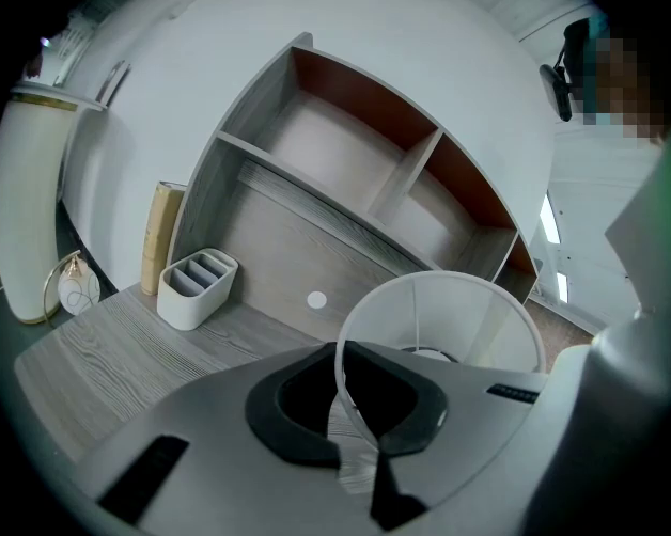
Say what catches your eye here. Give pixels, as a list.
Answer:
- table lamp [473, 317]

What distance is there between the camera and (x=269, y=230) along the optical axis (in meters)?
0.354

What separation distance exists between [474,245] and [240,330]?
663 millimetres

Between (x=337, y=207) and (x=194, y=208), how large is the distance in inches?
10.75

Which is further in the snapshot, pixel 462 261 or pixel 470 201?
pixel 462 261

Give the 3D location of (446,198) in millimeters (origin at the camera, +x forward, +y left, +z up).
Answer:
(360, -294, 187)

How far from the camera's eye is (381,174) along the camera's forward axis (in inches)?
13.19

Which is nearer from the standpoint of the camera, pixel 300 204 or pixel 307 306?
pixel 300 204

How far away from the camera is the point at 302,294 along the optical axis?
0.409m

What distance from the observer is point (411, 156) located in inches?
10.15

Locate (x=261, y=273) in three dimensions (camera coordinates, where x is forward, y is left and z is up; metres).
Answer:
(0.384, 0.187, -0.015)

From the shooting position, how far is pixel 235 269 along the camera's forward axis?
1.147 ft

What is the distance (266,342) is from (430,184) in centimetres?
55.7

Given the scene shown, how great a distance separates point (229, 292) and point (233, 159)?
30.9cm

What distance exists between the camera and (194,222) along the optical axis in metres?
0.255

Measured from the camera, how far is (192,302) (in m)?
0.226

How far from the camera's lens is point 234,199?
323 millimetres

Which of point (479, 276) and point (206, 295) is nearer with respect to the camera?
point (206, 295)
